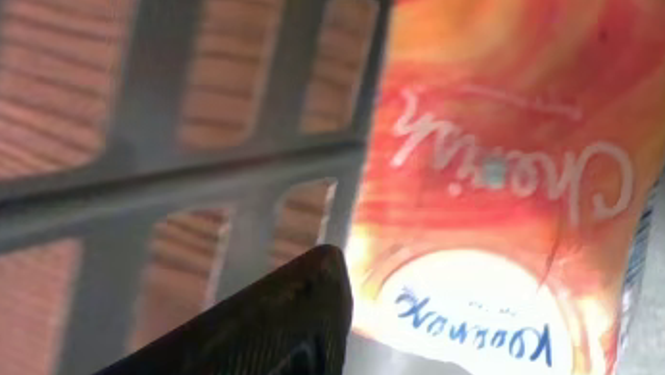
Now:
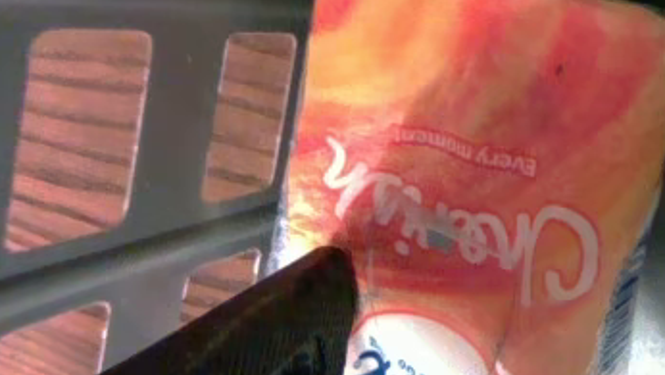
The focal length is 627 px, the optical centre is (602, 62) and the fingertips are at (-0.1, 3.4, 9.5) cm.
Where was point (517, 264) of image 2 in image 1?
[564, 192]
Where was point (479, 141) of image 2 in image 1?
[535, 93]
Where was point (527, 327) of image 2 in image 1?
[575, 242]
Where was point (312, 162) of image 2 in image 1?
[386, 112]
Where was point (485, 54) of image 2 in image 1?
[542, 23]
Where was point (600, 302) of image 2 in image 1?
[633, 219]
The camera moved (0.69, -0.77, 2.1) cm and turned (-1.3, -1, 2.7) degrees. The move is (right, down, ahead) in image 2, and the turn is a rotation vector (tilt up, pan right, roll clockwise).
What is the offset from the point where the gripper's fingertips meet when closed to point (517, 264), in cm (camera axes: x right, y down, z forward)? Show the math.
In image 1: (564, 192)
Lens distortion: small
Without the rotation = (564, 192) rotated by (1.3, 1, -2.7) degrees = (581, 179)
Shift in y = 179 - 264 = -85 px
Pixels from centre = 179 - 62 = 117 px
Depth = (focal length * move down - pixels from centre * move ahead) / shift = (627 * (-0.77) - 117 * 2.1) / (-85) = (-482.79 - 245.7) / (-85) = -728.49 / (-85) = 8.6 cm
Right of the camera = (x - centre x) * depth / focal length = (517 - 602) * 8.6 / 627 = -1.2 cm
Down from the camera = (y - centre y) * depth / focal length = (264 - 62) * 8.6 / 627 = 2.8 cm
Offset = (right, down, depth) - fingertips = (-1.2, 2.8, 8.6) - (-0.1, 3.4, 9.5) = (-1.1, -0.6, -0.9) cm
If I closed now, would that point be between the fingertips? yes
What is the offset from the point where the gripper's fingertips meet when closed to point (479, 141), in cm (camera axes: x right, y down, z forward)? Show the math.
In image 1: (535, 93)
Lens distortion: small
Without the rotation = (535, 93) rotated by (1.3, 1, -2.7) degrees = (547, 82)
Shift in x = 547 - 479 = 68 px
Pixels from centre = 547 - 602 = -55 px
Depth = (focal length * move right - pixels from centre * move ahead) / shift = (627 * 0.69 - (-55) * 2.1) / 68 = (432.63 - (-115.5)) / 68 = 548.13 / 68 = 8.1 cm
Right of the camera = (x - centre x) * depth / focal length = (479 - 602) * 8.1 / 627 = -1.6 cm
Down from the camera = (y - centre y) * depth / focal length = (141 - 62) * 8.1 / 627 = 1.0 cm
Offset = (right, down, depth) - fingertips = (-1.6, 1.0, 8.1) - (-0.1, 3.4, 9.5) = (-1.5, -2.4, -1.4) cm
If I closed now, would that point be between the fingertips? no
